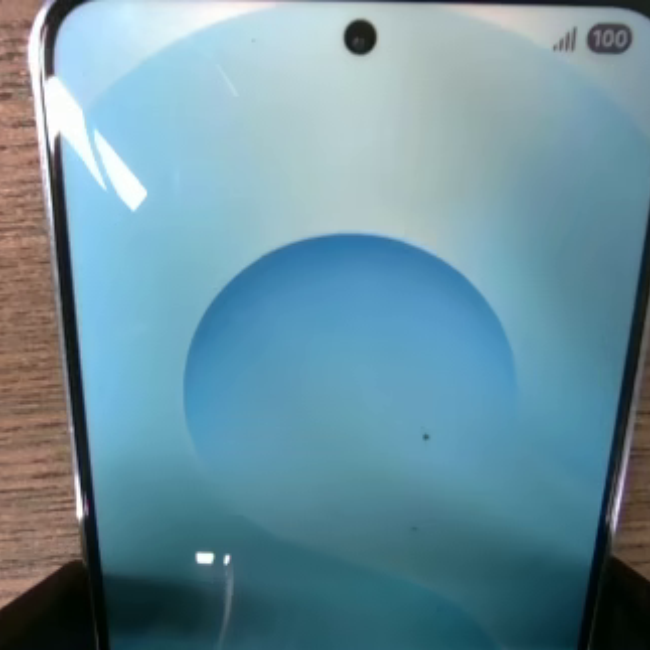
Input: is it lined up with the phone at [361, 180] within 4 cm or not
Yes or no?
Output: No.
